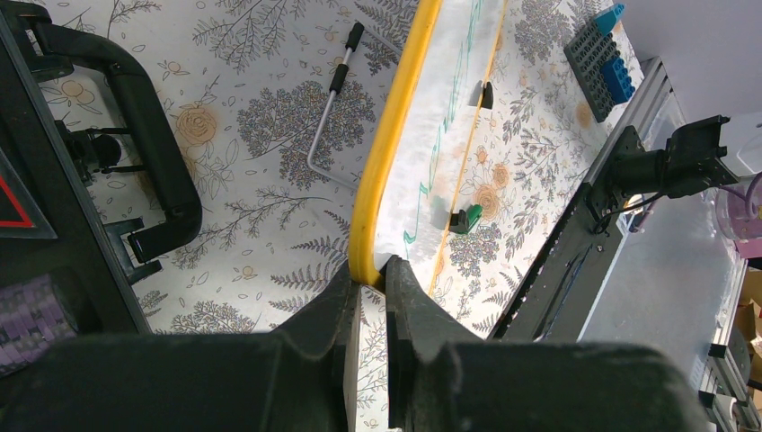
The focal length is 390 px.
**Question:** Would the black grip @ column 342, row 69 remain out ahead of the end effector after it moves 10 cm forward? (Y/N)
**Answer:** Y

**Question:** I'm aiming for the black grip @ column 342, row 69: left or right from here?
**Answer:** left

**Question:** from the fingertips, is the black handle @ column 96, row 54 under 9 cm away
(Y/N)
**Answer:** N

**Question:** Find: distance between gripper tips and the yellow-rimmed whiteboard @ column 413, row 168. Report lengths in cm.
**Answer:** 4.4 cm

